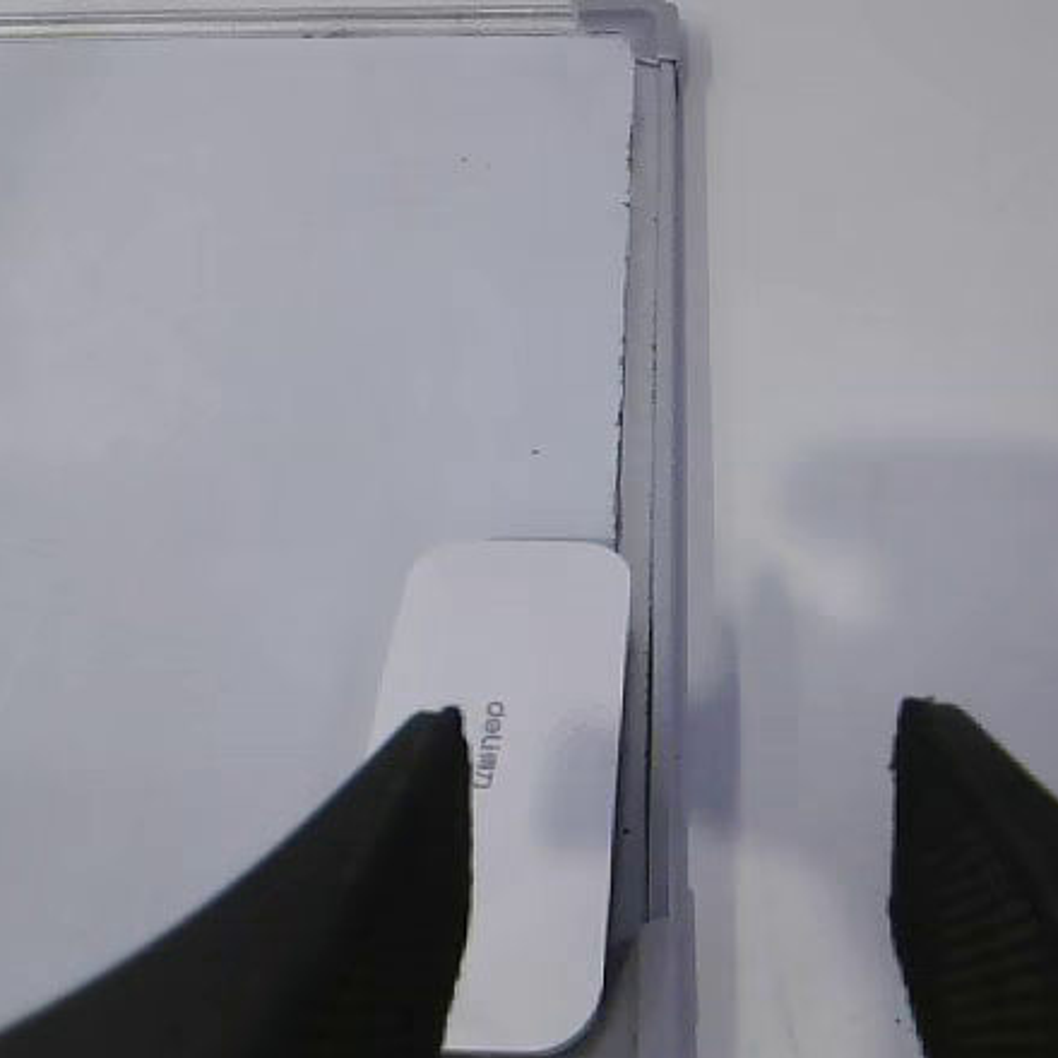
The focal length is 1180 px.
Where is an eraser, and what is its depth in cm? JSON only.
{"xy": [515, 749], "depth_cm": 28.2}
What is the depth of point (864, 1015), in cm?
28.7
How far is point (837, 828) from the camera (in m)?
0.31
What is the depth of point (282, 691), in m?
0.33
